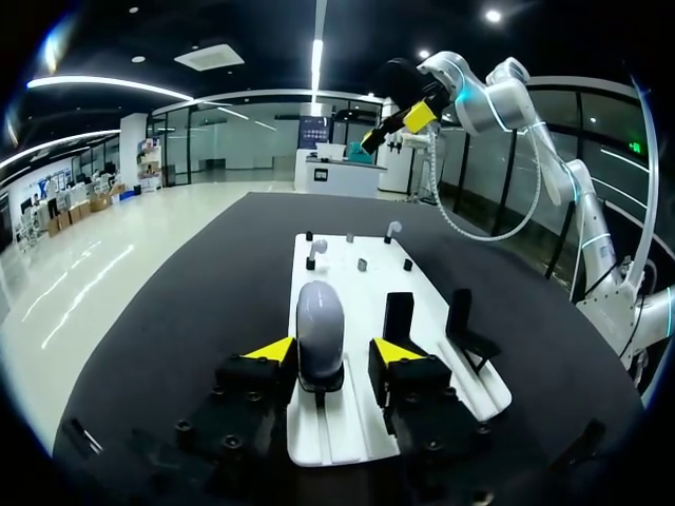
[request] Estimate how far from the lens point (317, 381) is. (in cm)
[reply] Depth: 10cm.
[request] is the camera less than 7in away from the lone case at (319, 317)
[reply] yes
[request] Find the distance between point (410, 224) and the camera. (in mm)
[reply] It's about 495mm away.
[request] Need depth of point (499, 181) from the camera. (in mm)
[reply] 2314mm from the camera.
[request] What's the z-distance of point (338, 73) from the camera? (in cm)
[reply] Roughly 302cm from the viewpoint.
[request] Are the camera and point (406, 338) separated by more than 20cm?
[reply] no
